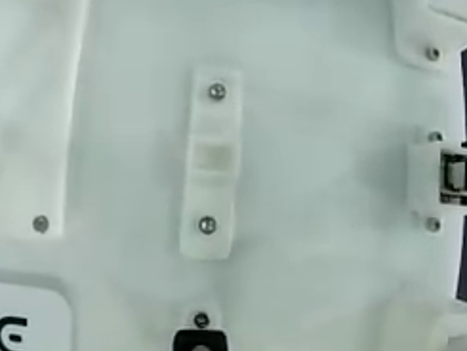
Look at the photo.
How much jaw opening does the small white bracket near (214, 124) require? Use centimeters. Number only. 1.6
